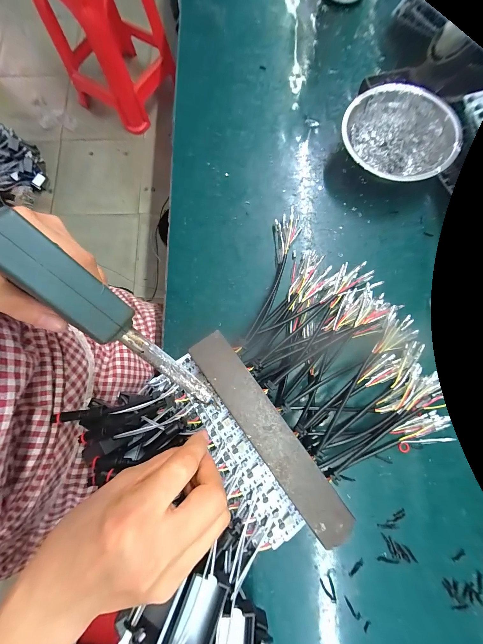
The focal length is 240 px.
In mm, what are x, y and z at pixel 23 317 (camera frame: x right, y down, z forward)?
(-153, -3, 168)

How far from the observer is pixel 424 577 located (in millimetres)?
225

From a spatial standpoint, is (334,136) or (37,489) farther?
(334,136)

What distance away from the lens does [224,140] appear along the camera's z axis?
308 millimetres

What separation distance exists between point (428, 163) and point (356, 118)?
102 millimetres

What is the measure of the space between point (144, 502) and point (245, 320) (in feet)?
0.570

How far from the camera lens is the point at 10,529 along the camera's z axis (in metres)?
0.233

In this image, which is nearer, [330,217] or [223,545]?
[223,545]

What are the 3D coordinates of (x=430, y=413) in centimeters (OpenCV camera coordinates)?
(19.3, 9.3, 24.5)

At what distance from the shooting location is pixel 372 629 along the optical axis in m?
0.218

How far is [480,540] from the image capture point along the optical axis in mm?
232

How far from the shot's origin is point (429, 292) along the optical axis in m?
0.276

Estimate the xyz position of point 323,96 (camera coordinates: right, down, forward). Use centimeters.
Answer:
(10.9, -30.0, 31.9)

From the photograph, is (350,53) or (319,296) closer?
(319,296)

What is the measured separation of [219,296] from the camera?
276 mm

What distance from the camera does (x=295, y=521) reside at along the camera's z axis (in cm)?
21.1

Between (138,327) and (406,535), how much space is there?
1.313 ft

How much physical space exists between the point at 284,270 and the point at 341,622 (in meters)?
0.341

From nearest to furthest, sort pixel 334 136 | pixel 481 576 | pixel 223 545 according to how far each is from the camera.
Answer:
pixel 223 545 < pixel 481 576 < pixel 334 136

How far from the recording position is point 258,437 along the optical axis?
0.205 meters

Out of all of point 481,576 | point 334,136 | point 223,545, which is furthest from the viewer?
point 334,136

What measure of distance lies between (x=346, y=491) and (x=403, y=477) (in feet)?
0.198
